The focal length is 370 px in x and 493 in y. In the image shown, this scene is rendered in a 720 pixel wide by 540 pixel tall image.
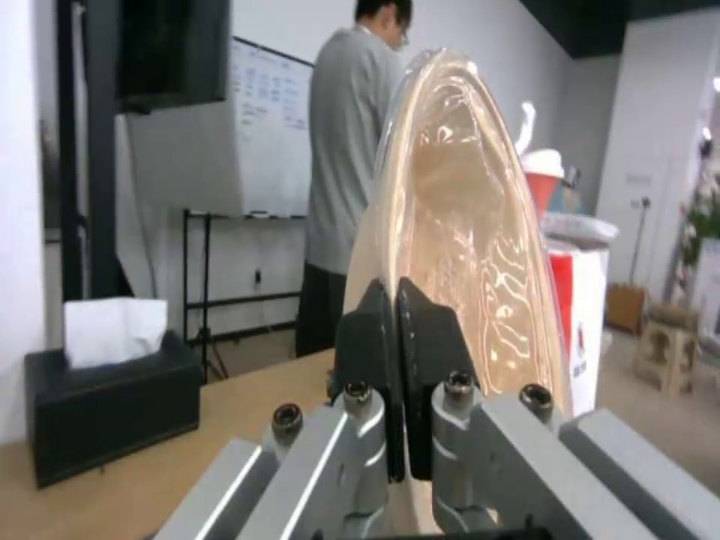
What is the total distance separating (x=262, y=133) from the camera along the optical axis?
2.476 m

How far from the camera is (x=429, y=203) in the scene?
0.685 feet

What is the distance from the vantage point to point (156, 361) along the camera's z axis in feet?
1.768

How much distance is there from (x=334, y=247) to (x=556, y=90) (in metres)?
5.528

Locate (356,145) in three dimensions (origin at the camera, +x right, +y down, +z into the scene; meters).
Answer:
(-0.008, -0.332, 1.196)

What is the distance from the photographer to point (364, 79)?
115.9 centimetres

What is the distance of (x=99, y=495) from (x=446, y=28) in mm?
4160

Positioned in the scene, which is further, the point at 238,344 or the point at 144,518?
the point at 238,344

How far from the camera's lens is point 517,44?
187.02 inches

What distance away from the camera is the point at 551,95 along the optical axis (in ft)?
17.503

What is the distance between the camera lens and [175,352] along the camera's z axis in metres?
0.567

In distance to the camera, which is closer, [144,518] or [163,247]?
[144,518]

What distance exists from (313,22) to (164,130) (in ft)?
5.376

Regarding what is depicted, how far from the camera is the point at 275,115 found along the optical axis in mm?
2517

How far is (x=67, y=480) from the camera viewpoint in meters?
0.461

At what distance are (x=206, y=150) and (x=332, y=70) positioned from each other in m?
0.630

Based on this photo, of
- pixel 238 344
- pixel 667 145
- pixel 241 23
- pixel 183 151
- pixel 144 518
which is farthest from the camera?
pixel 667 145

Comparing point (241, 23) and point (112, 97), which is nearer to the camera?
point (112, 97)

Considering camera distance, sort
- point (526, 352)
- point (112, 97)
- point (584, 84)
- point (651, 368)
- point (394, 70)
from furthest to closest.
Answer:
point (584, 84)
point (651, 368)
point (394, 70)
point (112, 97)
point (526, 352)

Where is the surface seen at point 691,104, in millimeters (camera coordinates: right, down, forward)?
(3852, -1534, 4177)

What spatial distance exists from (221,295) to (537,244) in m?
2.722

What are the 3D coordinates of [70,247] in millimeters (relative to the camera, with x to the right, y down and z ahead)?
(-646, -55, 806)

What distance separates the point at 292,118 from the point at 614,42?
498.1 centimetres
